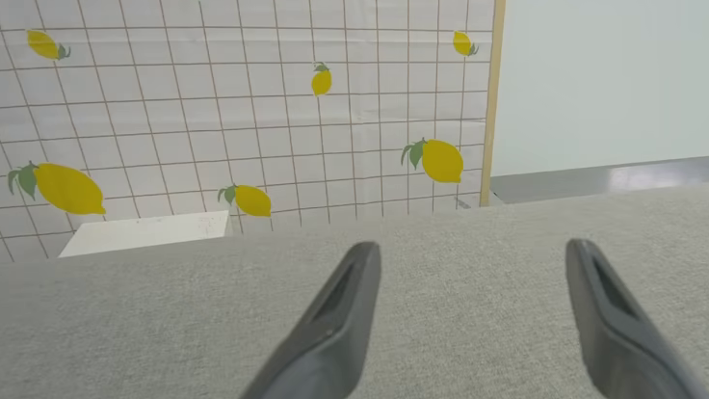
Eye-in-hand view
Locate a lemon-patterned wall and estimate the distance from the camera (centimeters).
(129, 84), 74.3 cm

Quick one: depth of the white panel near (686, 27) in centimeters?
96.0 cm

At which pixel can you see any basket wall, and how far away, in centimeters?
I can't spot any basket wall.

How far is point (506, 190) from me, looking through this camera in centimeters?
109.5 cm

How do point (524, 230) and point (592, 63) compare, which is closer to the camera?
point (524, 230)

